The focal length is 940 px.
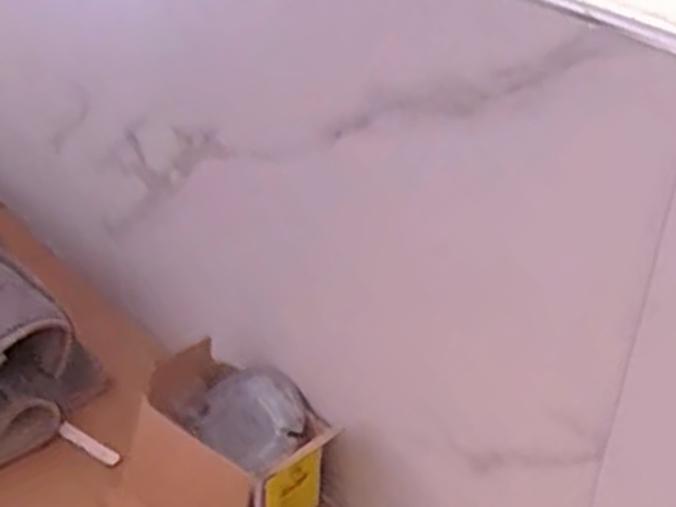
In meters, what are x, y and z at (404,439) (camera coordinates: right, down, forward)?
(0.054, 0.151, 0.757)

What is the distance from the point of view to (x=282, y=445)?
0.803 m

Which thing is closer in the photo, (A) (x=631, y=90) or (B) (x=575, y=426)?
(A) (x=631, y=90)

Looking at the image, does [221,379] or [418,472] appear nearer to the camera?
[418,472]

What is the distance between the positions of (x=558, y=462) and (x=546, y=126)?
0.217m

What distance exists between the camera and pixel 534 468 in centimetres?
61.4

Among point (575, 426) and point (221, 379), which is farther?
point (221, 379)

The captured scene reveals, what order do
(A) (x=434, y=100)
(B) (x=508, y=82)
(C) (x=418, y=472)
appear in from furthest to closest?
(C) (x=418, y=472)
(A) (x=434, y=100)
(B) (x=508, y=82)

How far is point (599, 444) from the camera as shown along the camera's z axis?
56.0 centimetres

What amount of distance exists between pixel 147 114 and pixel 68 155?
189mm

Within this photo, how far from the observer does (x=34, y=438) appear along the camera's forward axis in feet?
2.916

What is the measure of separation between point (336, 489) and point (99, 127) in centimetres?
44.9

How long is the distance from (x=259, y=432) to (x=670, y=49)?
1.629ft

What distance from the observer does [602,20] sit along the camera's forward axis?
462 millimetres

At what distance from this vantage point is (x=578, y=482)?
1.915 feet

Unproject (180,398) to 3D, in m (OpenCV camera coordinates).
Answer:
(-0.140, 0.130, 0.840)

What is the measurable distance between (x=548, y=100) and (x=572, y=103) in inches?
0.57

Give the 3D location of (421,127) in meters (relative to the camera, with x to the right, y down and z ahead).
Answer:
(0.054, -0.080, 0.604)

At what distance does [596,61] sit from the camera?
18.68 inches

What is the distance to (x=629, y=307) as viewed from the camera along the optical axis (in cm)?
52.0

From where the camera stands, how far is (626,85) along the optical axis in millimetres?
465

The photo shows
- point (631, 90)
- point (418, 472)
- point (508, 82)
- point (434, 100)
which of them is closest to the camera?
point (631, 90)

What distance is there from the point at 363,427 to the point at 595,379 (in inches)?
11.17
